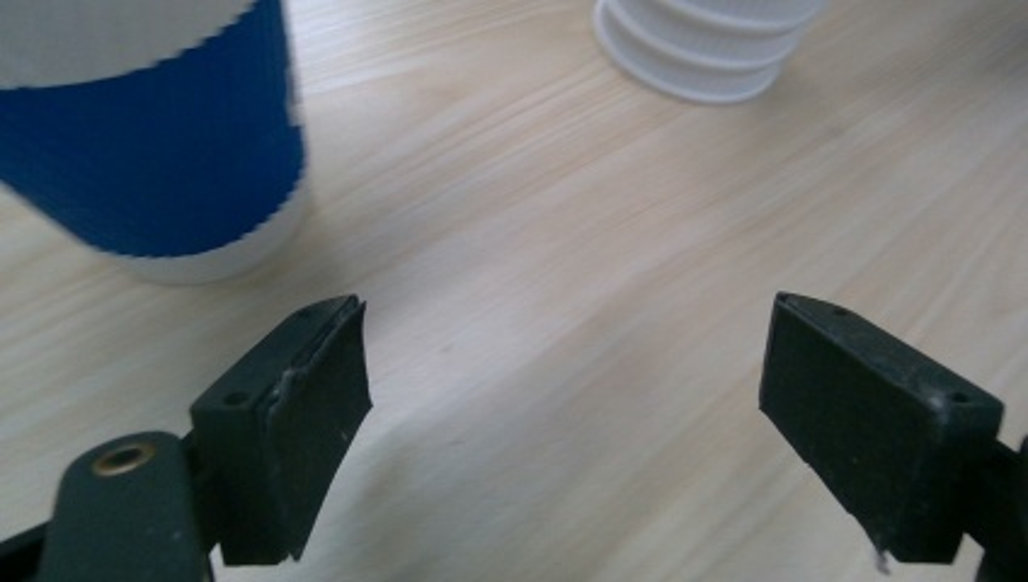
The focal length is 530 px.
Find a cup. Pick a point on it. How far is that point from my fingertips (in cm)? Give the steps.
Where the fingertips would meet: pixel (559, 326), depth ~ 11.4 cm
Cup: pixel (704, 49), depth ~ 18.4 cm
Ahead = object depth - fingertip depth = 18.4 - 11.4 = 7.0 cm
Right of the fingertips ~ 5.7 cm
Down from the fingertips ~ -9.2 cm
Straight-line distance = sqrt(ahead**2 + right**2 + down**2) = sqrt(7.0**2 + 5.7**2 + (-9.2)**2) = 12.9 cm
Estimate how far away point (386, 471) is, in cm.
12.3
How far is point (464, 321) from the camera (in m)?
0.14
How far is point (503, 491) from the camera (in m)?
0.12
